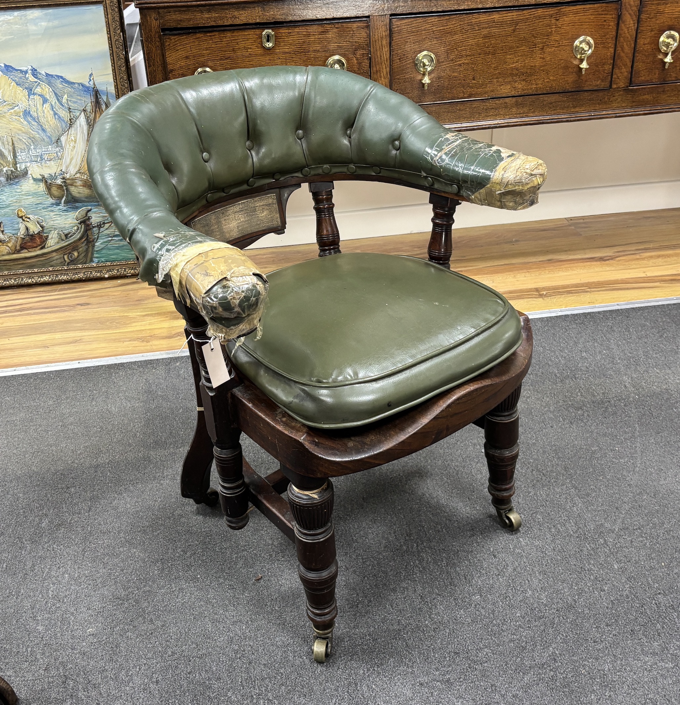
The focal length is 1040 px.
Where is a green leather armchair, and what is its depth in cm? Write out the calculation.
Position in the image: (325, 312)
Endpoints: (223, 75), (329, 650)
Apparent size = sqrt((329 - 223)**2 + (650 - 75)**2) = 585 px
Physical size ~ 90.0 cm
Distance from the camera = focal length * physical size / apparent size = 1040 * 90.0 / 585 = 160.0 cm
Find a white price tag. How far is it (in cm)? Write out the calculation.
Position in the image: (215, 363)
Endpoints: (210, 341), (221, 383)
Apparent size = sqrt((221 - 210)**2 + (383 - 341)**2) = 43 px
Physical size ~ 6.3 cm
Distance from the camera = focal length * physical size / apparent size = 1040 * 6.3 / 43 = 152.4 cm
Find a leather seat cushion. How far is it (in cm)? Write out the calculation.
Position in the image: (371, 337)
Endpoints: (232, 356), (518, 316)
Apparent size = sqrt((518 - 232)**2 + (356 - 316)**2) = 289 px
Physical size ~ 43.2 cm
Distance from the camera = focal length * physical size / apparent size = 1040 * 43.2 / 289 = 155.5 cm
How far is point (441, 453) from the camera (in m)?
2.082
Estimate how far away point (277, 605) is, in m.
1.736
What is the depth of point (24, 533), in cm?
191.6
